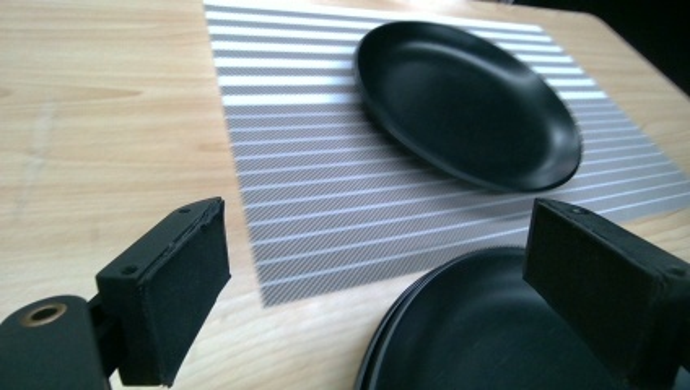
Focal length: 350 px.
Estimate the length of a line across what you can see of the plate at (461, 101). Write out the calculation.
Actual size ≈ 20.8 cm
Edges: (360, 46), (575, 168)
Apparent size = √((575 - 360)² + (168 - 46)²) = 247 px
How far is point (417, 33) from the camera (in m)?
0.351
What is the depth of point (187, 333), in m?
0.076
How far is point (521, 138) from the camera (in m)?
0.325
